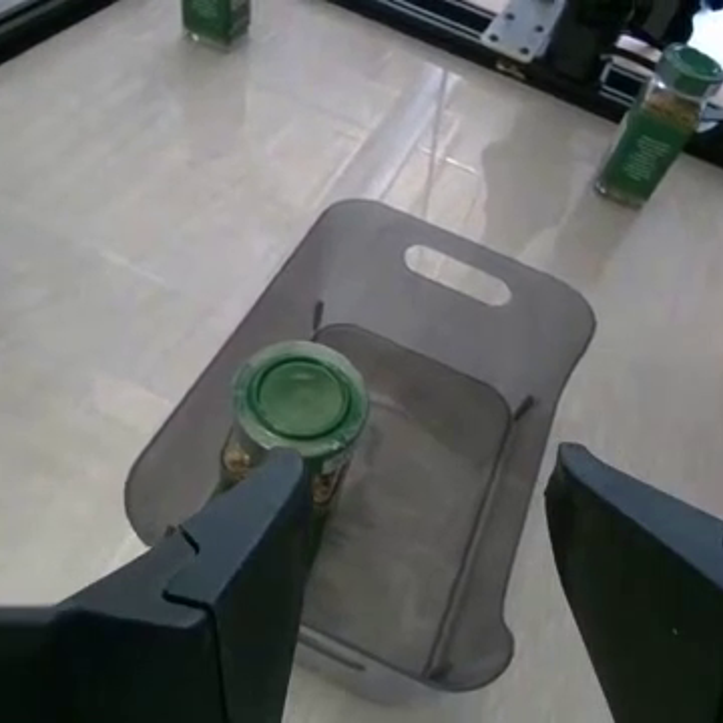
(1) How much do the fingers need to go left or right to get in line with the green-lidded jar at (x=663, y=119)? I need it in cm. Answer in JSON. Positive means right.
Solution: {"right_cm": 20}
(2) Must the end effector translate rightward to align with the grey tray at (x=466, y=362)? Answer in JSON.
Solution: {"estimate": true}
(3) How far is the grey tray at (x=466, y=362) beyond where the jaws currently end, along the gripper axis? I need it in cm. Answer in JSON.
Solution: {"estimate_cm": 25}
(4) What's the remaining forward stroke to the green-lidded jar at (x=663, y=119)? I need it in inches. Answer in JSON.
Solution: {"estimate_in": 15}
